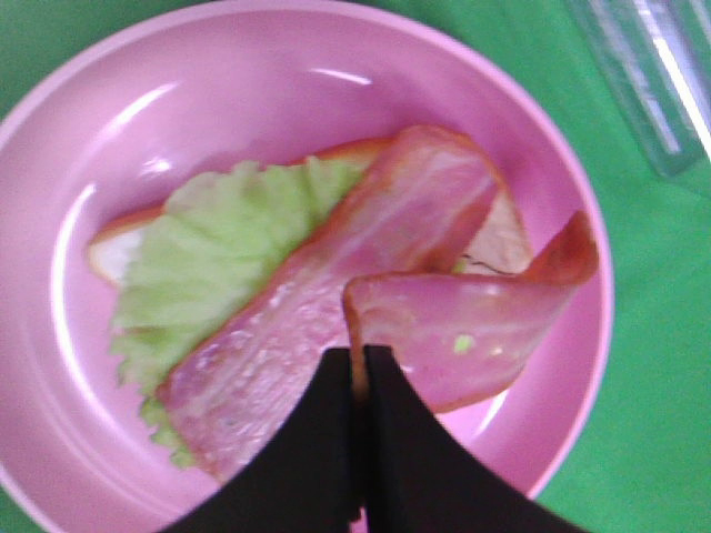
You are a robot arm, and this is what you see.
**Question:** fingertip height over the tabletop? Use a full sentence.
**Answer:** The tool tip's height over the tabletop is 8.3 centimeters.

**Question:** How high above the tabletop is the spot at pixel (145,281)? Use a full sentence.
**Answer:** The spot at pixel (145,281) is 2.6 centimeters above the tabletop.

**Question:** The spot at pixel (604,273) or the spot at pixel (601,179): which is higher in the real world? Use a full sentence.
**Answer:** Of the spot at pixel (604,273) and the spot at pixel (601,179), the spot at pixel (604,273) is higher.

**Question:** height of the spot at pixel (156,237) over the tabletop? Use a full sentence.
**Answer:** The spot at pixel (156,237) is 2.5 centimeters above the tabletop.

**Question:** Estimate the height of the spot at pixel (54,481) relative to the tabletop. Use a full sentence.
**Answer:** Relative to the tabletop, the height of the spot at pixel (54,481) is 2.1 centimeters.

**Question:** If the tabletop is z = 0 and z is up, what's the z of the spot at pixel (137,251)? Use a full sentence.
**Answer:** The spot at pixel (137,251) is 2.5 centimeters above the tabletop.

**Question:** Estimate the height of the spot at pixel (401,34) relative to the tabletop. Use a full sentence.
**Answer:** Relative to the tabletop, the height of the spot at pixel (401,34) is 2.7 centimeters.

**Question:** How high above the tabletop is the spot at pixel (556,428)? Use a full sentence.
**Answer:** The spot at pixel (556,428) is 2.8 centimeters above the tabletop.

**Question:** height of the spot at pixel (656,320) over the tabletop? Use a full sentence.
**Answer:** The spot at pixel (656,320) is 0.0 centimeters above the tabletop.

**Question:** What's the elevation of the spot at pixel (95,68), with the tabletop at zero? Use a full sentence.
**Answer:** Measured up from the tabletop, the spot at pixel (95,68) is at 3.1 centimeters.

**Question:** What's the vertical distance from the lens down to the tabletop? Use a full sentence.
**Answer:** The camera is 19.1 centimeters above the tabletop.

